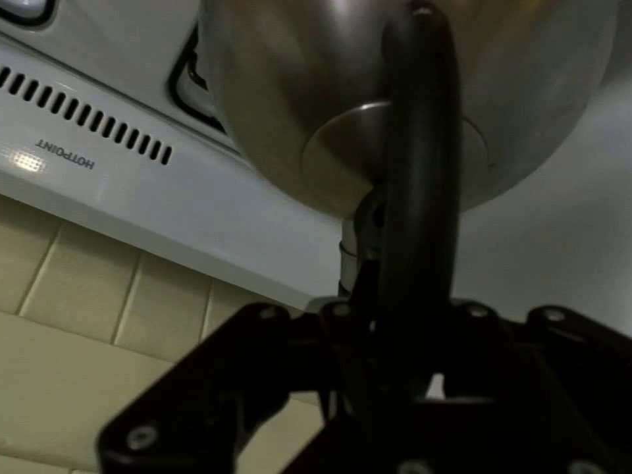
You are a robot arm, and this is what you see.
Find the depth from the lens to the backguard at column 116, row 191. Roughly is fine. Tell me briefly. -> Approximately 413mm.
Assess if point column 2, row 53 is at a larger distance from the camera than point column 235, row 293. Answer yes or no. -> No
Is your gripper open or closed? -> It looks closed around the black handle.
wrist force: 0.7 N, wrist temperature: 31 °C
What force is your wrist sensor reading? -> My wrist sensor reads a force of 0.7 N.
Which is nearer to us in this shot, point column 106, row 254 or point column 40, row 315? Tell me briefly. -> Point column 40, row 315 is closer to the camera.
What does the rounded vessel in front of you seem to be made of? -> It seems to be made of shiny metal, probably stainless steel.
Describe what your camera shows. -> A metal kettle or pot with a curved black handle is right in front of my dark gripper, with a white Hotpoint stove and pale tiles behind it.
